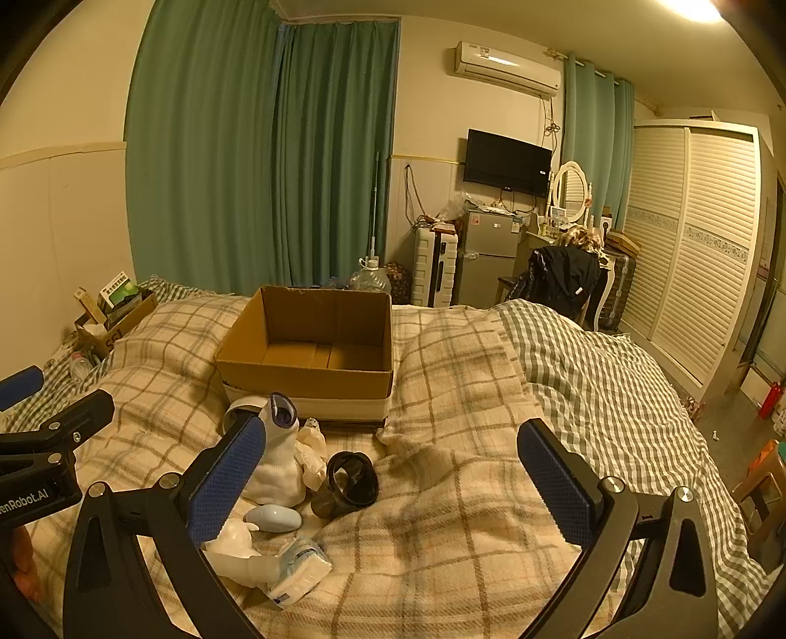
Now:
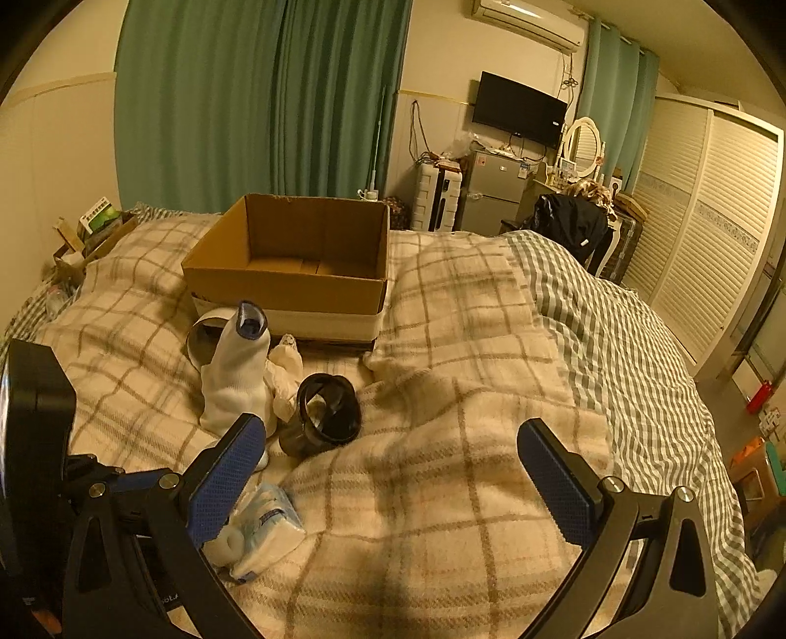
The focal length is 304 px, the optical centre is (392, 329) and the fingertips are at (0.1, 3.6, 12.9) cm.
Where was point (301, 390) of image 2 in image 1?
[329, 466]
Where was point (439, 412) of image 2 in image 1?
[441, 479]
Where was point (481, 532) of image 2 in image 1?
[474, 563]
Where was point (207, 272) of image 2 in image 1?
[239, 366]
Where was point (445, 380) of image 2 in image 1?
[445, 453]
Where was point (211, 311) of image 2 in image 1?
[244, 398]
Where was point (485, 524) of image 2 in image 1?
[478, 557]
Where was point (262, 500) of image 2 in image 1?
[298, 545]
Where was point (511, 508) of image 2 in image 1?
[498, 547]
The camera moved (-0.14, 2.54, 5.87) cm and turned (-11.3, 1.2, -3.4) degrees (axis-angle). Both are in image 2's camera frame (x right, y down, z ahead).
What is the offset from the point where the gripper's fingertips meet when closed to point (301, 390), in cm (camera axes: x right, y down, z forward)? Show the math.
Match in image 1: (329, 466)
Lens distortion: too large to triangulate
Depth: about 22.2 cm
Right of the camera: about -7.0 cm
Down from the camera: about 4.6 cm
Offset = (right, down, depth) - fingertips = (-7.0, 4.6, 22.2) - (0.1, 3.6, 12.9) = (-7.1, 1.0, 9.3) cm
Between the fingers? no
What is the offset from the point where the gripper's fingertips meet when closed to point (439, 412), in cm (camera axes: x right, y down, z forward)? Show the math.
Match in image 1: (441, 479)
Lens distortion: too large to triangulate
Depth: about 20.4 cm
Right of the camera: about 3.3 cm
Down from the camera: about 5.7 cm
Offset = (right, down, depth) - fingertips = (3.3, 5.7, 20.4) - (0.1, 3.6, 12.9) = (3.2, 2.1, 7.5) cm
Between the fingers? no
